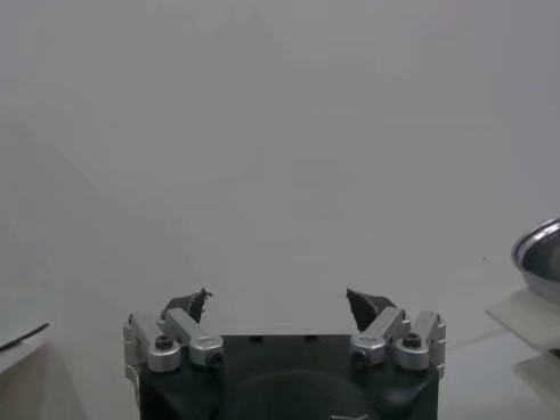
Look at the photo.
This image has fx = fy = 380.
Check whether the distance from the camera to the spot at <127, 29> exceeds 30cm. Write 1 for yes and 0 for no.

1

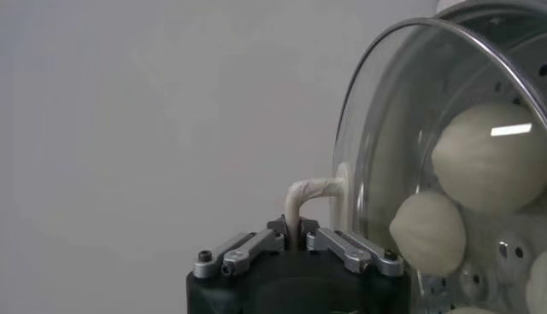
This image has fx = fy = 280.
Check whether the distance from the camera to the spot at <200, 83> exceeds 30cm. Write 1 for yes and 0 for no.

1

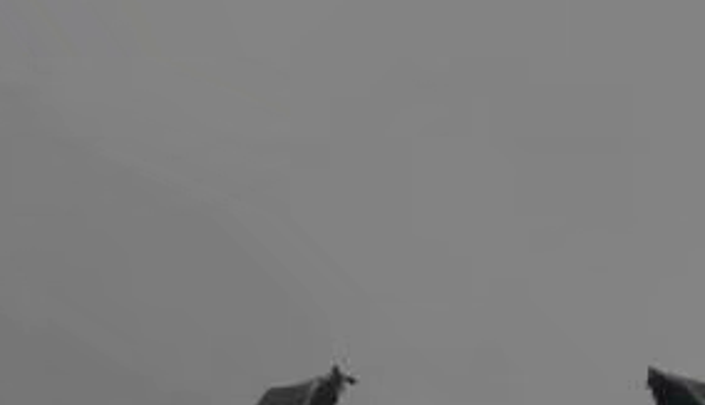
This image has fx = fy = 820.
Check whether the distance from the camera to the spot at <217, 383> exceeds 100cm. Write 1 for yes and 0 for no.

0

